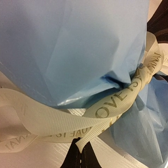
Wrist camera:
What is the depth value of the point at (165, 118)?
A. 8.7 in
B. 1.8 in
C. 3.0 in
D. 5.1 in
D
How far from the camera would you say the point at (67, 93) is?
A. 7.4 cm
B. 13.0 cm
A
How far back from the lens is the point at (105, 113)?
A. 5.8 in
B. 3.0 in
B
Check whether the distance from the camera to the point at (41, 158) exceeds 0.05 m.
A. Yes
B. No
A
